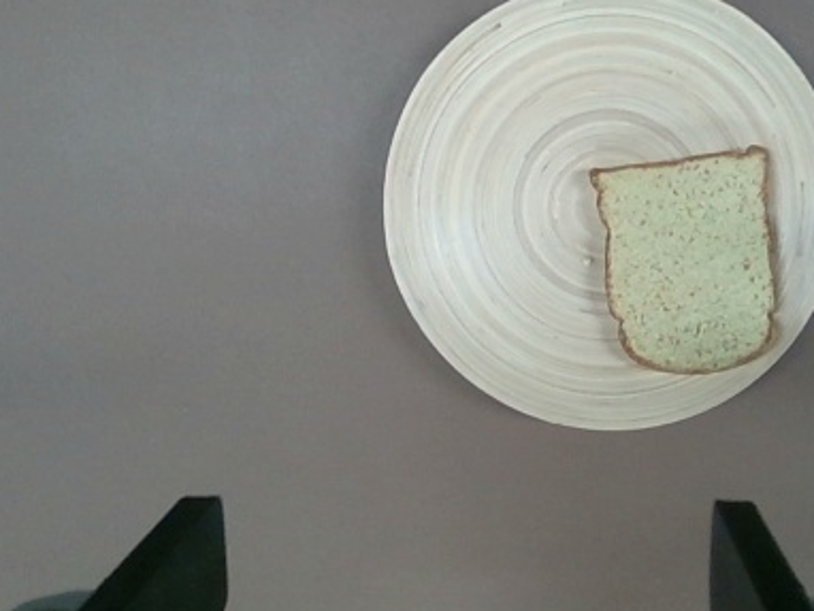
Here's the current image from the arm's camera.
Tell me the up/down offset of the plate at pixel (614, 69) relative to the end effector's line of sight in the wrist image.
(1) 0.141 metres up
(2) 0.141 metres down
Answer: (1)
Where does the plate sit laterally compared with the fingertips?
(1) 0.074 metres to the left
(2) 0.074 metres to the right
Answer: (2)
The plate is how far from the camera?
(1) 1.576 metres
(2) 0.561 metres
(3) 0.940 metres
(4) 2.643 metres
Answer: (2)
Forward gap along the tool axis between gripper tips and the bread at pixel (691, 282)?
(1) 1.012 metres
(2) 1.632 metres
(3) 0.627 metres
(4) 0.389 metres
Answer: (4)
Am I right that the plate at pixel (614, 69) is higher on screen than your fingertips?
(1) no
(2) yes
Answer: (2)
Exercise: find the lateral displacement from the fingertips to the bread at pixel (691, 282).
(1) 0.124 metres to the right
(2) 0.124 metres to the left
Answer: (1)
